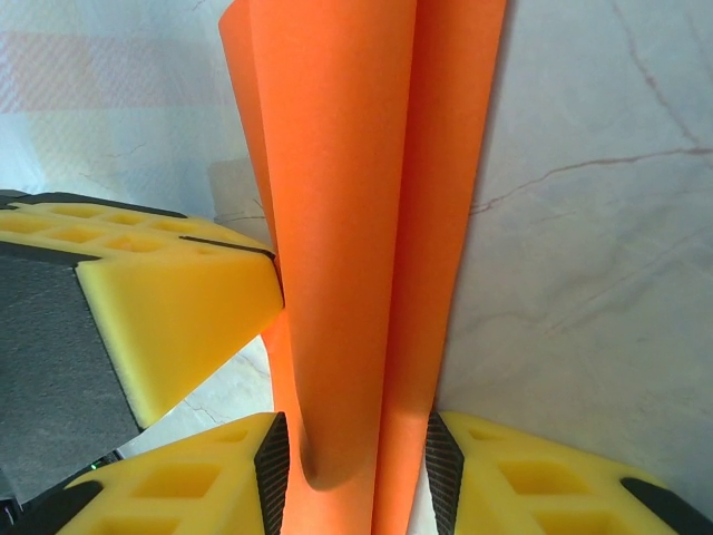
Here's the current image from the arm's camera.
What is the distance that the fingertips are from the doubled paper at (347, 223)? 2 inches
